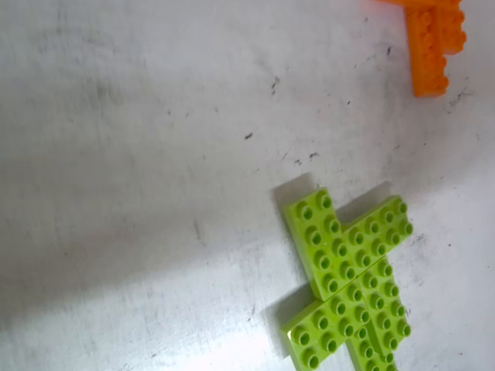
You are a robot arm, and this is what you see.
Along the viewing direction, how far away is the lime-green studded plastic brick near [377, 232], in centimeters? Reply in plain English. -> The estimated depth of the lime-green studded plastic brick near [377, 232] from the camera is 21.6cm.
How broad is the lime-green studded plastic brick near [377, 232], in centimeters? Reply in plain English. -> The width across the lime-green studded plastic brick near [377, 232] works out to 3.3cm.
